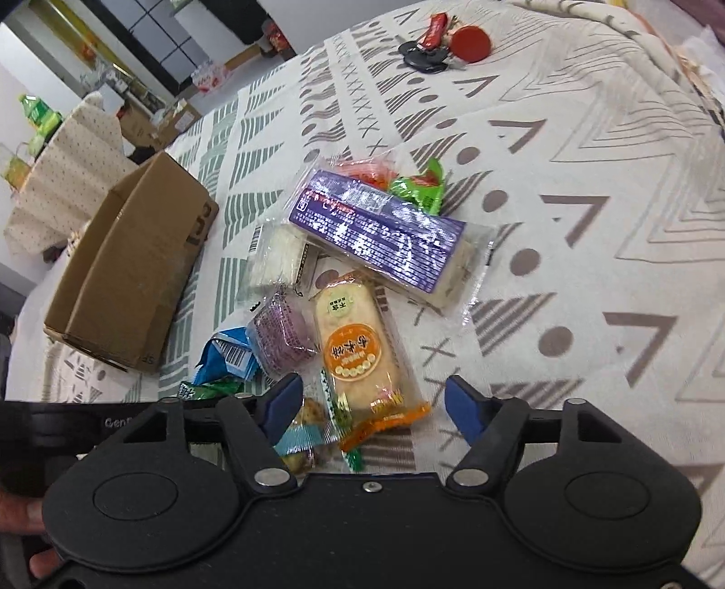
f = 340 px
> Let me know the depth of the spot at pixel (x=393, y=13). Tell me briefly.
It's roughly 40 cm from the lens.
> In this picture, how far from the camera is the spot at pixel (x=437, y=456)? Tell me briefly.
I'd estimate 15 cm.
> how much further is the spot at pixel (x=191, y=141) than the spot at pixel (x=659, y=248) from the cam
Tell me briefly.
Something like 37 cm.
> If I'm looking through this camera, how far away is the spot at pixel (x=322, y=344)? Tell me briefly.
That's 18 cm.
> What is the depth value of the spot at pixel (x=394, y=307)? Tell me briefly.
I'd say 20 cm.
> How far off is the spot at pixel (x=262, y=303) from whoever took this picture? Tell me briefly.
I'd estimate 22 cm.
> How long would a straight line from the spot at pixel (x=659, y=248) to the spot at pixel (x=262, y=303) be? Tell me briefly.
Best guess: 25 cm.
